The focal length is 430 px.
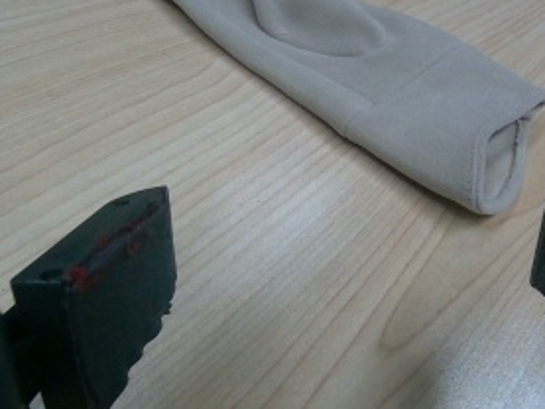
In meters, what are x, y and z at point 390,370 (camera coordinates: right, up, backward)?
(0.031, -0.044, -0.111)

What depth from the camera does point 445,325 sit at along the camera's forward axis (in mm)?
119

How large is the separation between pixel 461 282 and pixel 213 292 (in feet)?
0.247

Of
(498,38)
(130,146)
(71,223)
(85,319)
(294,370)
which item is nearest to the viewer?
(85,319)

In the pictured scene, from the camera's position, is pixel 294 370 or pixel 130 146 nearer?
pixel 294 370

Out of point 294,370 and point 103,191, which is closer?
point 294,370

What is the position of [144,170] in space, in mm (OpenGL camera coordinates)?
(-43, 12, -151)

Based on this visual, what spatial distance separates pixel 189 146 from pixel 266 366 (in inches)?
3.30

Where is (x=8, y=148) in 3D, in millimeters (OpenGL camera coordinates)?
(-89, 19, -154)

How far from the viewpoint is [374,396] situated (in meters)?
0.107

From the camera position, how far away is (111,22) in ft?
0.678

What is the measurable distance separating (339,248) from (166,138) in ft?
0.249

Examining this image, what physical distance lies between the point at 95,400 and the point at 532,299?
0.398ft

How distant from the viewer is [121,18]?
210 millimetres

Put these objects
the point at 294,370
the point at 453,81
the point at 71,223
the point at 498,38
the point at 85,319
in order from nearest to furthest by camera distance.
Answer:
the point at 85,319 → the point at 294,370 → the point at 71,223 → the point at 453,81 → the point at 498,38

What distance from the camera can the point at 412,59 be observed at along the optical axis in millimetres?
191

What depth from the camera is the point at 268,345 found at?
115 millimetres

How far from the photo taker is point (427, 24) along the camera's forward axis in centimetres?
20.6

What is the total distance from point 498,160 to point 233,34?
12.9 cm

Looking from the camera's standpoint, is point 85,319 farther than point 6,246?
No

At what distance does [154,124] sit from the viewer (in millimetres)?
165

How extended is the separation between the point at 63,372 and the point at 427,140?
136 millimetres

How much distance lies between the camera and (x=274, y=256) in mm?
132
